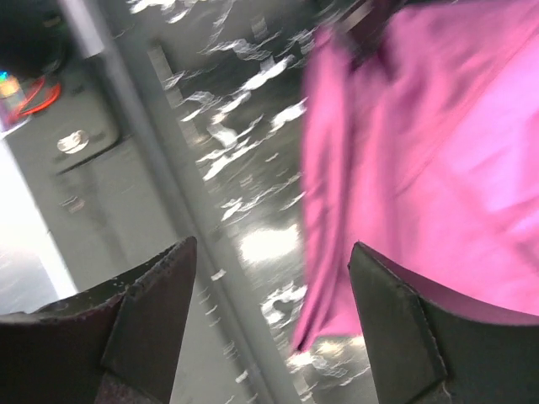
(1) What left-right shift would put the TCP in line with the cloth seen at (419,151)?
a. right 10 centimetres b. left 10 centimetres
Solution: a
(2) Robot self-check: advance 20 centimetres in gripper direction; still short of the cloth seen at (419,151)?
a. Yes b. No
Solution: b
